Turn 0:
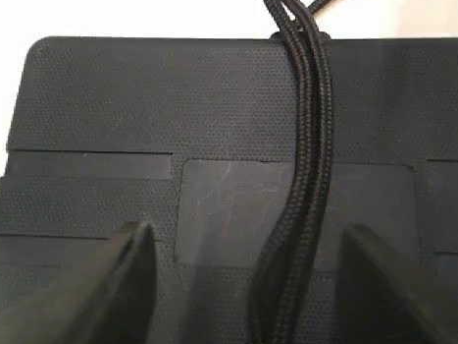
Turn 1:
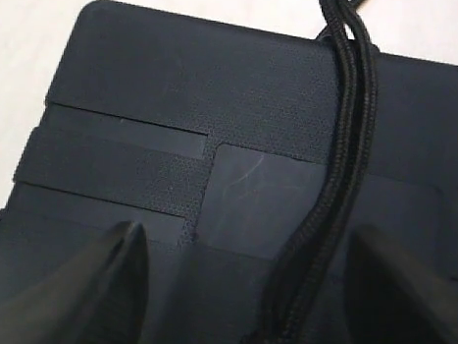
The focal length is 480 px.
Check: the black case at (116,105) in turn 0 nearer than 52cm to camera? Yes
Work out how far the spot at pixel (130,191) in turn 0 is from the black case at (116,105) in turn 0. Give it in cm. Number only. 4.2
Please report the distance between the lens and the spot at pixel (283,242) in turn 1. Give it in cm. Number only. 20.1
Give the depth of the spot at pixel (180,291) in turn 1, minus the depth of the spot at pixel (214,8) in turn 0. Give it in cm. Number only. -11.4
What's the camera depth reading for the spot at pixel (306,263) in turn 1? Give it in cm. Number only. 19.0
